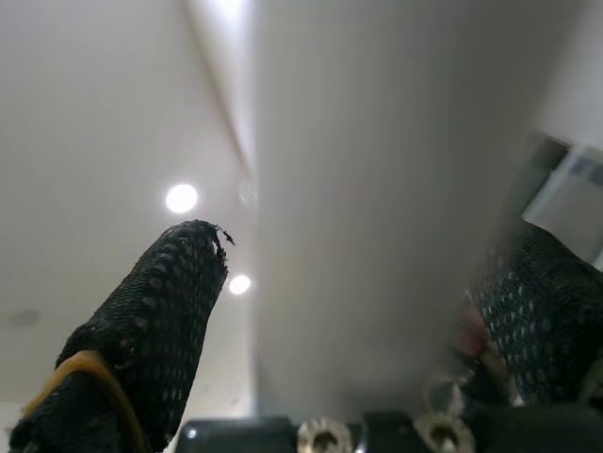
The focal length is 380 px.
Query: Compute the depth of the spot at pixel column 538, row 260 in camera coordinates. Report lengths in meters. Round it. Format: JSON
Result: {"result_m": 0.07}
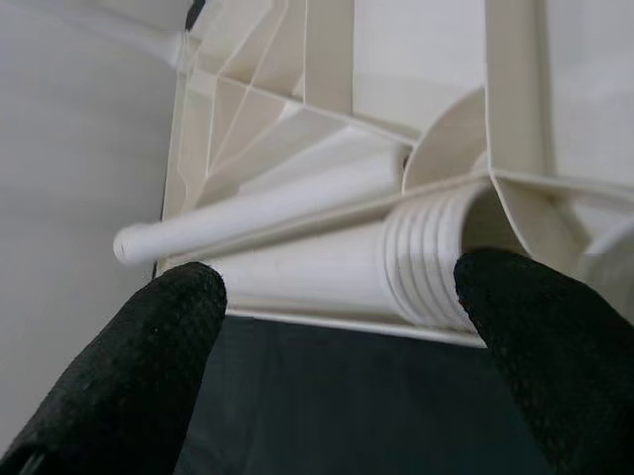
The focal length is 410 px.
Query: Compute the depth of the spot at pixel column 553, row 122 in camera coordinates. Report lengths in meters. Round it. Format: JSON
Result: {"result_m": 0.13}
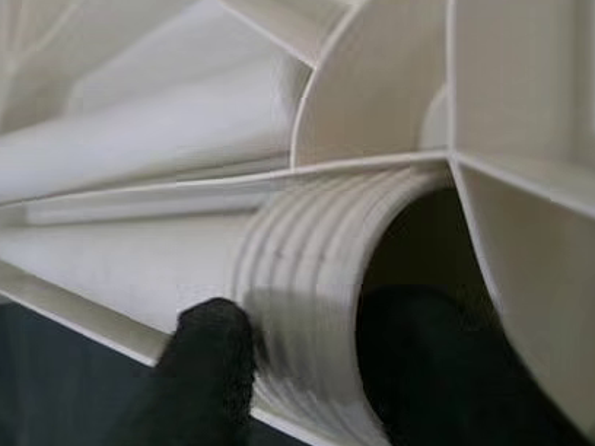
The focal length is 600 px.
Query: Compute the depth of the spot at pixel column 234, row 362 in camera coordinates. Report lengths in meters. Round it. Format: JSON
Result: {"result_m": 0.08}
